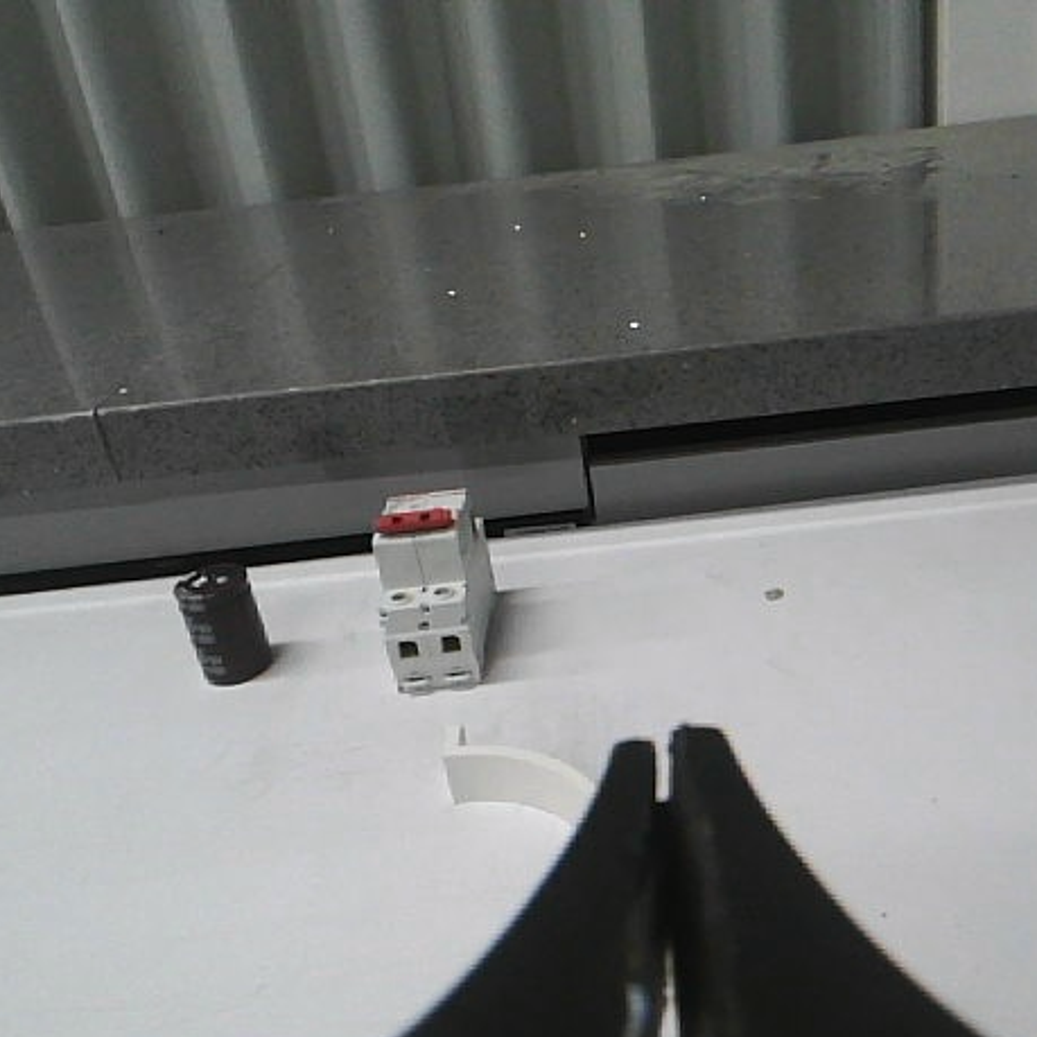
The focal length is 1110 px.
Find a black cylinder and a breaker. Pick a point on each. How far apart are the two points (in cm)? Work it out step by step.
Black cylinder: pixel (213, 597), depth ≈ 47.5 cm
Breaker: pixel (430, 543), depth ≈ 45.5 cm
Gap across the image ≈ 9.9 cm
Depth gap = 47.5 - 45.5 = 2.0 cm
Straight-line distance = √(gap across the image² + depth gap²) = √(9.9² + 2.0²) = 10.1 cm
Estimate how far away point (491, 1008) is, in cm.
6.8
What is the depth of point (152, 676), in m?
0.508
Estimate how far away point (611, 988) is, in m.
0.071
